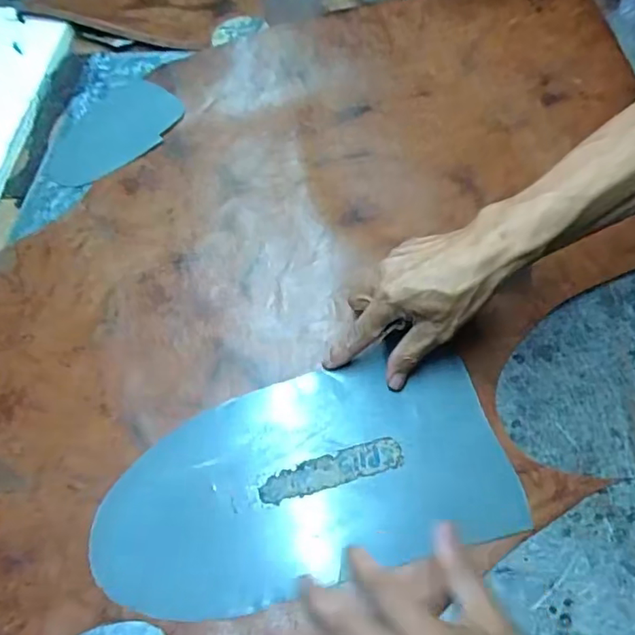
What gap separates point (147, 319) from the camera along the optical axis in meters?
0.474

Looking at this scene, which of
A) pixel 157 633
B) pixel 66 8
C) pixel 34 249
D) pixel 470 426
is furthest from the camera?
pixel 66 8

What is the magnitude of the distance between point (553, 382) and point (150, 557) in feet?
1.090

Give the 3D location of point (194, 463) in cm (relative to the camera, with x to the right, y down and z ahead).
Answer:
(-9.5, 11.3, 40.7)

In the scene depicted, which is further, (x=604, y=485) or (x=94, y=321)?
(x=94, y=321)

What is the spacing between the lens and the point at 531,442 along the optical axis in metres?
0.402

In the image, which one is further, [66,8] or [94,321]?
[66,8]

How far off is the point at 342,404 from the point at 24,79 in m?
0.581

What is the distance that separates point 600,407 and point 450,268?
169 millimetres

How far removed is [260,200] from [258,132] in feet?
0.343

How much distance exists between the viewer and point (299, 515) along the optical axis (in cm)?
38.3

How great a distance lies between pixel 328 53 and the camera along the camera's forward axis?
620mm

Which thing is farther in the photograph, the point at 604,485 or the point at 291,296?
the point at 291,296

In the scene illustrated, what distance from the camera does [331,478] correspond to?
39.5 centimetres

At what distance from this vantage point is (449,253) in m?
0.381

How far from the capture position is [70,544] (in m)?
0.385

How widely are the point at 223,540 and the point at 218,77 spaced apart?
0.504 meters

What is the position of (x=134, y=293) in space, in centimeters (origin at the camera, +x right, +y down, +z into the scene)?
(-17.0, -2.2, 48.9)

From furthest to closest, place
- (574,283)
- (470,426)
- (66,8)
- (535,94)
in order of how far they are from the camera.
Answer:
(66,8) > (535,94) > (574,283) > (470,426)

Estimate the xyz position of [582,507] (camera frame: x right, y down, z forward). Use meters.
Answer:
(0.189, 0.136, 0.376)

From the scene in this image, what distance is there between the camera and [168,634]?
350 millimetres

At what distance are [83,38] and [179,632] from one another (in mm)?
695

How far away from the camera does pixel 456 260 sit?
373 mm
